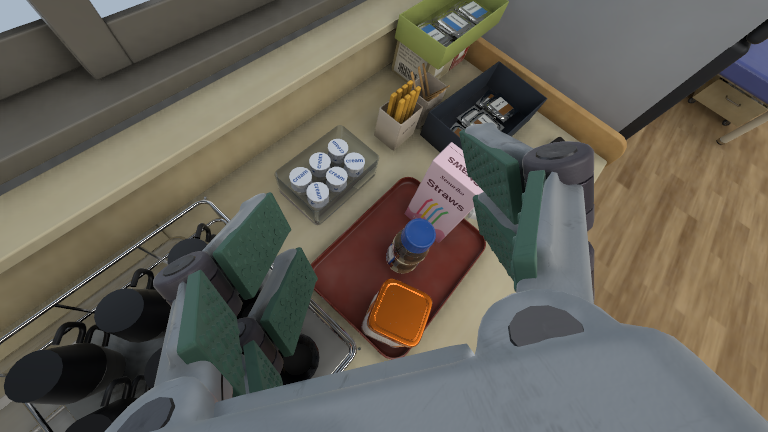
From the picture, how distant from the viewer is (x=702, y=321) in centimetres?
155.7

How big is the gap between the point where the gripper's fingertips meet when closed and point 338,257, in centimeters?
44.3

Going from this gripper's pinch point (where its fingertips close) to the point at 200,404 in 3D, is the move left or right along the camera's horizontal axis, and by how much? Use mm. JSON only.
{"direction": "left", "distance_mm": 25}

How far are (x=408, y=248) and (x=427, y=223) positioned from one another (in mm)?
47

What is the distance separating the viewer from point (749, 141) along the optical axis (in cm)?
223.3

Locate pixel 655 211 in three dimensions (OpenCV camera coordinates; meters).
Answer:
(1.608, -0.027, 1.810)

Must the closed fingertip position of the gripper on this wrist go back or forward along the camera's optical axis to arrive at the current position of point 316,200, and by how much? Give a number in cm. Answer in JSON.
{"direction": "forward", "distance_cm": 41.0}

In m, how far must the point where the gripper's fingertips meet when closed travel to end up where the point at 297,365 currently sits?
0.419

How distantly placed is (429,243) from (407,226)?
4.1 cm

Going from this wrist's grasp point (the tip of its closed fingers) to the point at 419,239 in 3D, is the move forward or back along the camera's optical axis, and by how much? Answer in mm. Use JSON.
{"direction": "forward", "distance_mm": 320}

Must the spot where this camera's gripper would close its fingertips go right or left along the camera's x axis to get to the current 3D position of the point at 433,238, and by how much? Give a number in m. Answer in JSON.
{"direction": "right", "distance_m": 0.075}

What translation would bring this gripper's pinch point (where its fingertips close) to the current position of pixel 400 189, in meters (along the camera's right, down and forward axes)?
(0.036, -0.059, 0.510)

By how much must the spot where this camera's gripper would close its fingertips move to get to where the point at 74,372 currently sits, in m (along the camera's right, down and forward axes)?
(-0.342, 0.170, 0.210)

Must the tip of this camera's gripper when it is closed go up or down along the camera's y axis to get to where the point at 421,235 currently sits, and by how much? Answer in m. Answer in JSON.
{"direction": "down", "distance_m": 0.025}

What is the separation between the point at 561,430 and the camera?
26mm

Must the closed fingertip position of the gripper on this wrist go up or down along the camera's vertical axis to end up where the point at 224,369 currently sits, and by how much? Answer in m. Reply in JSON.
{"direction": "down", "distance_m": 0.029}

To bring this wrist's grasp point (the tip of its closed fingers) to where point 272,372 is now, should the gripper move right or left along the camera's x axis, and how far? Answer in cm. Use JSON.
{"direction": "left", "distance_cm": 3.5}

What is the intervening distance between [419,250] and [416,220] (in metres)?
0.045

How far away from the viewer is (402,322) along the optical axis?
0.417 m

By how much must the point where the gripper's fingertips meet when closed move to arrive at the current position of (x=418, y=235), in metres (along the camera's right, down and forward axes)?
(0.052, 0.025, 0.322)
